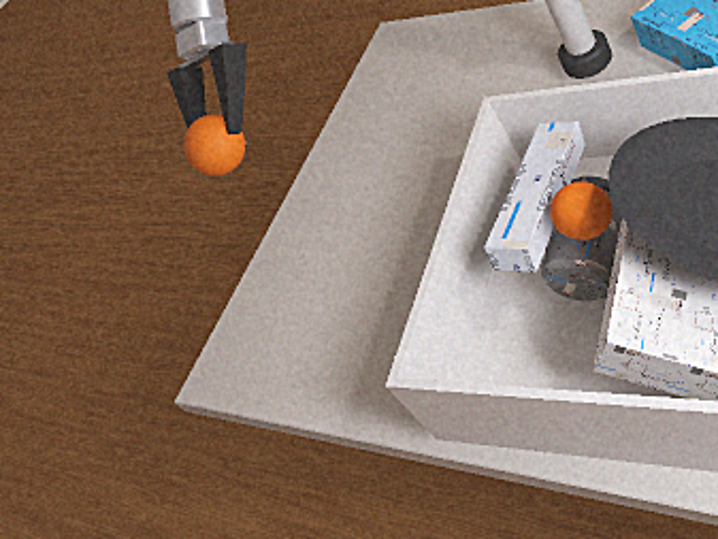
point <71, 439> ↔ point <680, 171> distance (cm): 185.2
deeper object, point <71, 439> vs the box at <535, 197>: point <71, 439>
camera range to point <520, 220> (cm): 88.7
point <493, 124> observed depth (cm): 103.8
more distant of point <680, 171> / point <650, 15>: point <650, 15>
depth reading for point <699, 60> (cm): 101.3
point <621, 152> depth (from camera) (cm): 82.2
